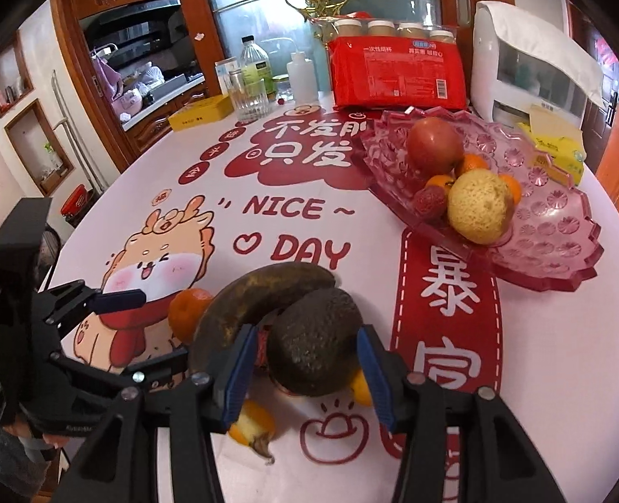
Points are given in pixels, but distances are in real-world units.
**Please give distance of point (x=412, y=269) from point (x=404, y=301). Tell me briefly.**
Best guess: 1.3 inches.

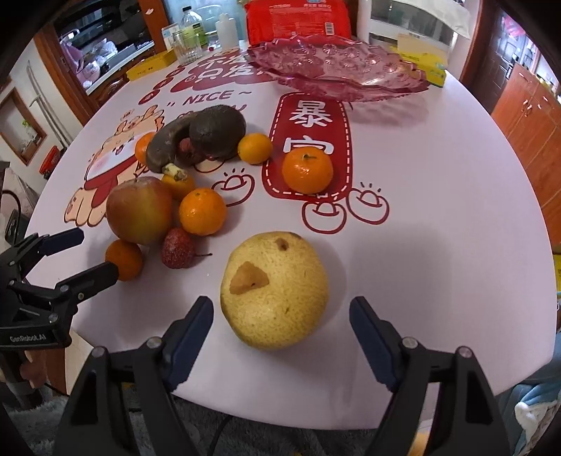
**Please give distance of point (x=293, y=227) from point (x=133, y=329). Tell me briefly.**
Best guess: 7.1 inches.

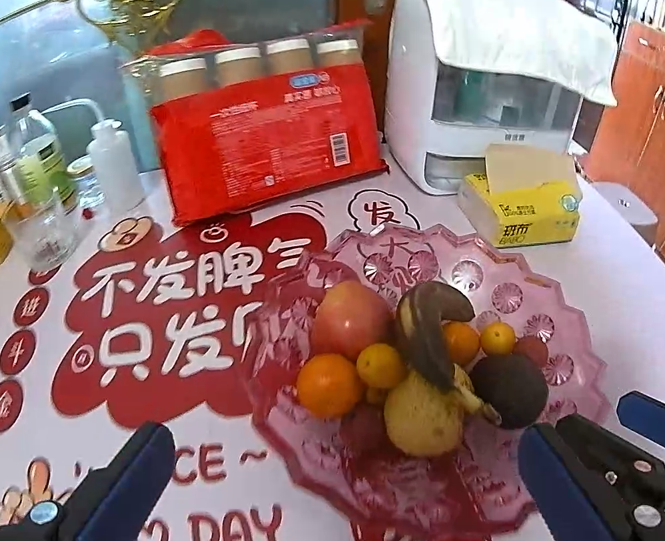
**Please give distance of point (x=105, y=500) from point (x=212, y=436). Tell me briefly.**
Best guess: 9.8 inches.

